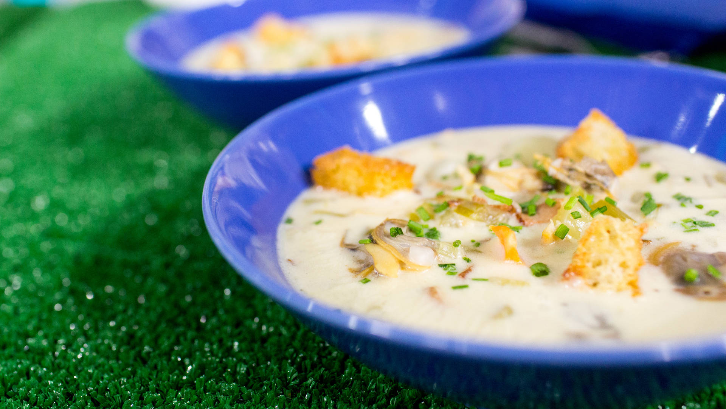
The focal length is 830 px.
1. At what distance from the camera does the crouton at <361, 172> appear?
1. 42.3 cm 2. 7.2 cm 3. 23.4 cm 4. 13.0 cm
3.
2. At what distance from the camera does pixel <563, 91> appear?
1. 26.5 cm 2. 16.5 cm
1.
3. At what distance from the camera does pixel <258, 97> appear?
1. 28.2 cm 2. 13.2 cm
1.
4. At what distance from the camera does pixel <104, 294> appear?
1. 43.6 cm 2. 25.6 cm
2.
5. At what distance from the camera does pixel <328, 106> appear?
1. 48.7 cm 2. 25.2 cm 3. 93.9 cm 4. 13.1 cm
2.
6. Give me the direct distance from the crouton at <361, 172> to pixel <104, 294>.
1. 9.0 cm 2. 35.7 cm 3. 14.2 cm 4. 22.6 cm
1.
